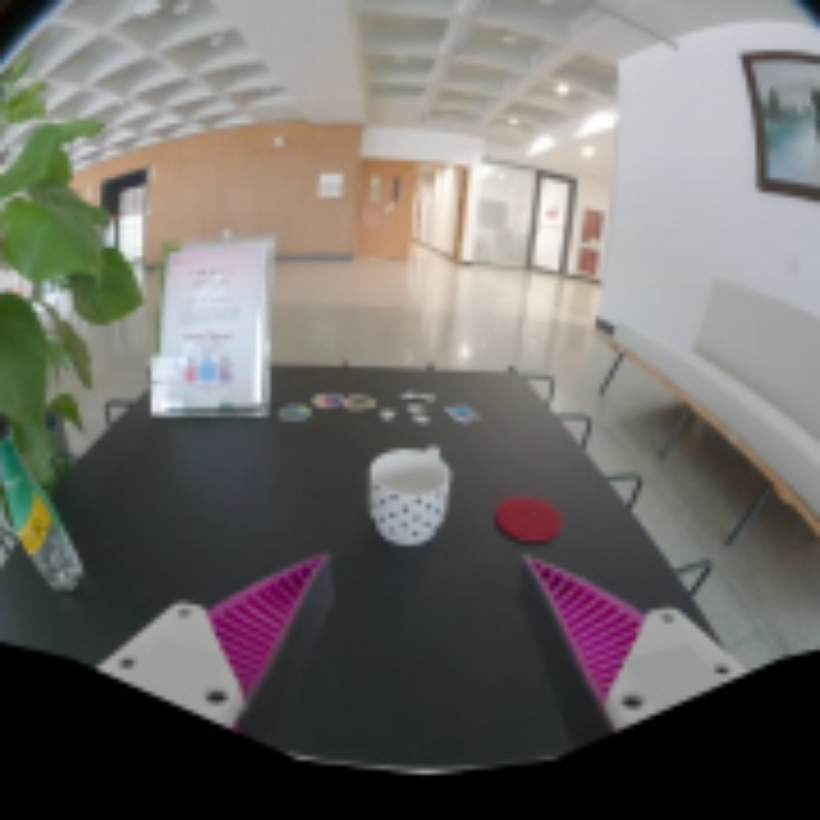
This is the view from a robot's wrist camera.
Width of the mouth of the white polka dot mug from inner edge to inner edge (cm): 8.2 centimetres
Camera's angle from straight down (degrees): 65°
